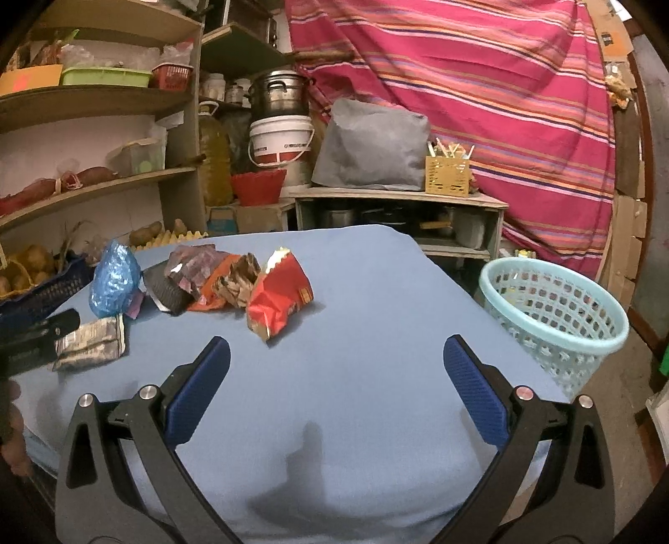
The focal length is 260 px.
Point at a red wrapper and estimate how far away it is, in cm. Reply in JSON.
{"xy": [282, 291], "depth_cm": 26.0}
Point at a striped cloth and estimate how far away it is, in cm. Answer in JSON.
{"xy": [507, 78], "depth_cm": 77.6}
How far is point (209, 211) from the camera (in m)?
0.905
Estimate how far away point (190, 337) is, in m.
0.244
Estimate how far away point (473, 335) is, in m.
0.225
